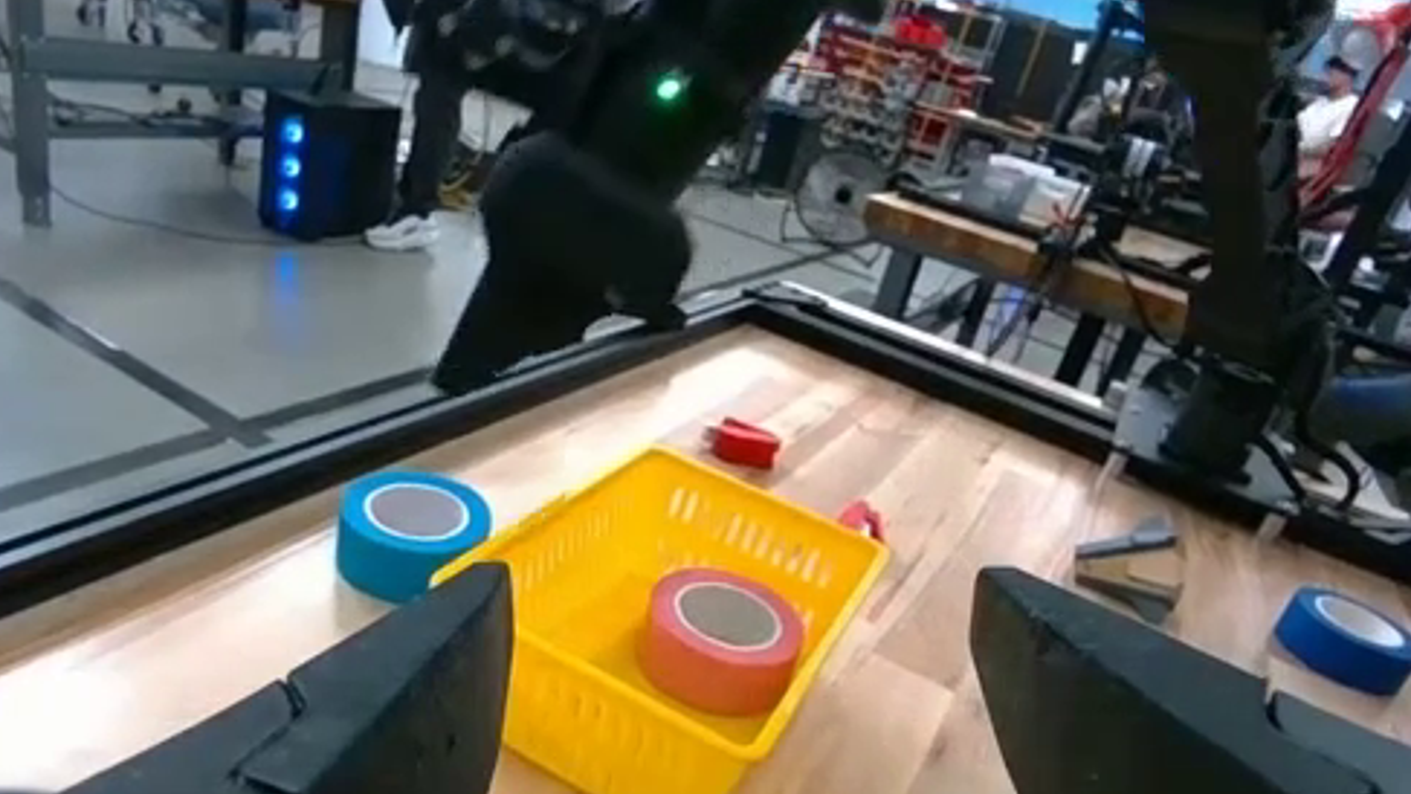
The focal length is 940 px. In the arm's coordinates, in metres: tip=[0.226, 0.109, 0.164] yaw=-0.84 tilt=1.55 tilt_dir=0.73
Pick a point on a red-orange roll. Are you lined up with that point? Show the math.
Red-orange roll: at (725, 633)
Spot straight below the gripper: below the image
Offset right in the image ≈ 0.043 m
Offset up in the image ≈ 0.217 m
Image right, in the arm's axes = (cos(yaw), sin(yaw)) = (cos(-0.84), sin(-0.84)) = (0.667, -0.745)
Image up, in the arm's axes = (-sin(yaw), cos(yaw)) = (0.745, 0.667)
Move = offset right · image right + offset up · image up = 0.043 · (0.667, -0.745) + 0.217 · (0.745, 0.667) = (0.190, 0.113) m
New position = tip + move = (0.226, 0.109) + (0.190, 0.113) = (0.416, 0.222) m
Distance to move = √(0.190² + 0.113²) = 0.221 m
Lined up (within 0.02 m)? 0.221 ≥ 0.02, so no
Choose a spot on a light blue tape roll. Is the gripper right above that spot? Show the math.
Light blue tape roll: at (415, 517)
Spot straight below the gripper: below the image
Offset right in the image ≈ -0.084 m
Offset up in the image ≈ 0.238 m
Image right, in the arm's axes = (cos(yaw), sin(yaw)) = (cos(-0.84), sin(-0.84)) = (0.667, -0.745)
Image up, in the arm's axes = (-sin(yaw), cos(yaw)) = (0.745, 0.667)
Move = offset right · image right + offset up · image up = -0.084 · (0.667, -0.745) + 0.238 · (0.745, 0.667) = (0.121, 0.221) m
New position = tip + move = (0.226, 0.109) + (0.121, 0.221) = (0.347, 0.330) m
Distance to move = √(0.121² + 0.221²) = 0.252 m
Lined up (within 0.02 m)? 0.252 ≥ 0.02, so no
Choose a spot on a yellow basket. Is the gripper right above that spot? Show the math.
Yellow basket: at (667, 514)
Spot straight below the gripper: below the image
Offset right in the image ≈ 0.016 m
Offset up in the image ≈ 0.273 m
Image right, in the arm's axes = (cos(yaw), sin(yaw)) = (cos(-0.84), sin(-0.84)) = (0.667, -0.745)
Image up, in the arm's axes = (-sin(yaw), cos(yaw)) = (0.745, 0.667)
Move = offset right · image right + offset up · image up = 0.016 · (0.667, -0.745) + 0.273 · (0.745, 0.667) = (0.214, 0.170) m
New position = tip + move = (0.226, 0.109) + (0.214, 0.170) = (0.440, 0.279) m
Distance to move = √(0.214² + 0.170²) = 0.273 m
Lined up (within 0.02 m)? 0.273 ≥ 0.02, so no
